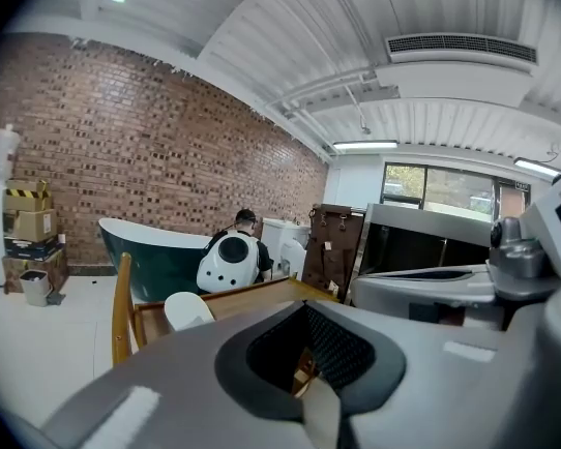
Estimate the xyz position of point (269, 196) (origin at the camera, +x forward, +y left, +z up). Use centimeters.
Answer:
(269.9, 19.3, 49.6)

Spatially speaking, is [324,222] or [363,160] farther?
[363,160]

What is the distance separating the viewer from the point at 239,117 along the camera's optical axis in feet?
6.532

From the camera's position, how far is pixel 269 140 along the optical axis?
2.442 m

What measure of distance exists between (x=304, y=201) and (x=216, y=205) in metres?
1.946

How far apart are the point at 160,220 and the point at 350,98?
3022 mm

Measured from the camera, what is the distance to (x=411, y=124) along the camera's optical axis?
1.882 m

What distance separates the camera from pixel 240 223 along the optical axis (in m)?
1.316

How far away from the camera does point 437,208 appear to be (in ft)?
7.623

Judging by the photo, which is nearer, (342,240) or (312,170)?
(342,240)

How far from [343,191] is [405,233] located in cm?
308.2

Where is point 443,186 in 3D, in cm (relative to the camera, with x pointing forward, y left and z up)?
(223.0, -342.6, 83.8)

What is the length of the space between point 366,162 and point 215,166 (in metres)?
3.265

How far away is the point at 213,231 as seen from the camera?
211.9cm

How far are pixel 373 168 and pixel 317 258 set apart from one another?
347.8cm

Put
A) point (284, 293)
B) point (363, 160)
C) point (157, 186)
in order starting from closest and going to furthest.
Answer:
point (284, 293), point (157, 186), point (363, 160)

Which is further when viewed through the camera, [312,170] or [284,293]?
[312,170]

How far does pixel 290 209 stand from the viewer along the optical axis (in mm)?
3128

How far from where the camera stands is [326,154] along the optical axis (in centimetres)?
346.7

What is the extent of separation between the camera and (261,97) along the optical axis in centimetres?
213.1

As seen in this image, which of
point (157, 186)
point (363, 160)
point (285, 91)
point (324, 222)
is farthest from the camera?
point (363, 160)

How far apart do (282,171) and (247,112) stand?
1.145 metres

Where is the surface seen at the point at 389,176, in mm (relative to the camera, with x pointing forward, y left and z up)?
(3052, -2537, 1159)
